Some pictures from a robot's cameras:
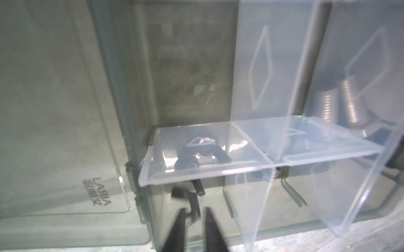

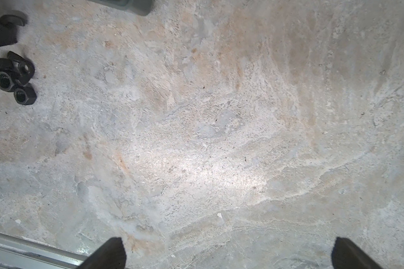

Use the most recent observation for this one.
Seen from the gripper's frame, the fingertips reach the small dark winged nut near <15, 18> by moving 22.8 cm left, 7.9 cm up and 20.3 cm forward.
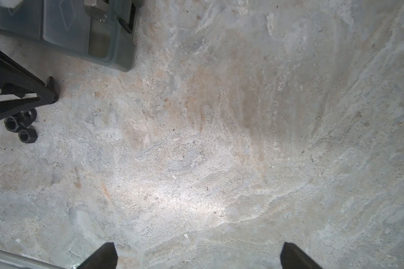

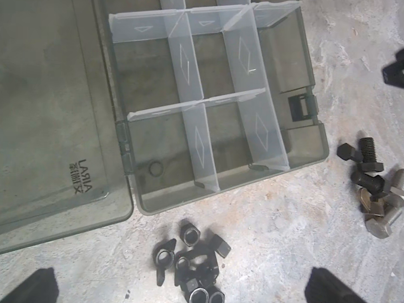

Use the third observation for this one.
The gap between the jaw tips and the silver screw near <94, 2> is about 24.6 cm.
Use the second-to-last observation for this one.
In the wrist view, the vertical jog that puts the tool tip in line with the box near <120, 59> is 9.0 cm up.
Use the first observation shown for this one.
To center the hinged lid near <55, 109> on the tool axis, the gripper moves 9.5 cm left and 5.9 cm up.
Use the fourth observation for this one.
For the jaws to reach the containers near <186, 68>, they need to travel 0.7 cm right, 2.2 cm up and 18.1 cm forward.
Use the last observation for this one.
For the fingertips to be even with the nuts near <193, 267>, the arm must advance 11.8 cm.
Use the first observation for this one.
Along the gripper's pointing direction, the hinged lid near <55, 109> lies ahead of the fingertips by 3.3 cm.
